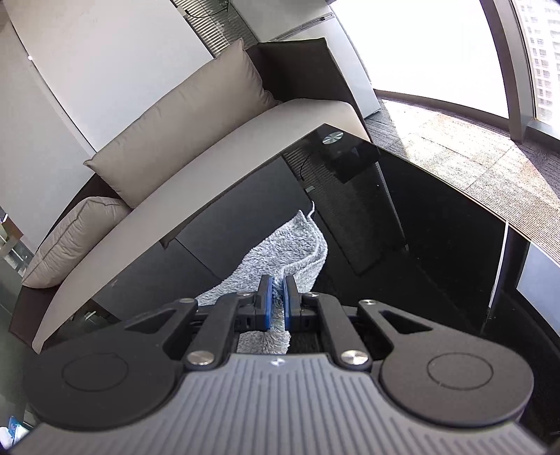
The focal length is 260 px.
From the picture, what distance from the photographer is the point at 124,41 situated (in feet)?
3.405

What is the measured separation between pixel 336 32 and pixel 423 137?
0.790 m

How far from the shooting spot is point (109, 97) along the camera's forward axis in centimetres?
118.4

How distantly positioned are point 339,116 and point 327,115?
3.5 centimetres

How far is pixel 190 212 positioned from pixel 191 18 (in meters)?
1.538

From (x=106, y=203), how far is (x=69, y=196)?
1.894 feet

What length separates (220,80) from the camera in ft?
3.394

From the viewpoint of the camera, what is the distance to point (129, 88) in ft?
3.930

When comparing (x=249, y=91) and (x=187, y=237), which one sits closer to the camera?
(x=187, y=237)

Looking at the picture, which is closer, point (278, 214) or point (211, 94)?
point (278, 214)

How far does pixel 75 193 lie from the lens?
1.355m

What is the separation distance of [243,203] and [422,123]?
3.927ft

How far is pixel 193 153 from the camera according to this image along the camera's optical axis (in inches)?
45.38

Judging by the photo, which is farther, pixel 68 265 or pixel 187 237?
pixel 68 265

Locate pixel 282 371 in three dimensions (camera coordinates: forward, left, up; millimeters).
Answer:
(54, -1, -35)

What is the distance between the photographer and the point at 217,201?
500mm

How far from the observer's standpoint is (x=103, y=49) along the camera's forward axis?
1017 mm

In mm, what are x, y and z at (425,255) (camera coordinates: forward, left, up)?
(188, -120, -28)

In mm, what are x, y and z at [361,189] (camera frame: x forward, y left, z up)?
(292, -97, 38)

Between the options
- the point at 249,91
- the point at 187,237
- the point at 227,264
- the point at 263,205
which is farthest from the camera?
the point at 249,91

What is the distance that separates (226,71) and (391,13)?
0.851 m

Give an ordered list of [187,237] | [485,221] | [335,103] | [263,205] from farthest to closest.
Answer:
[335,103] → [187,237] → [263,205] → [485,221]

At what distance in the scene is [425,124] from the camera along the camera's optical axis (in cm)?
113.8
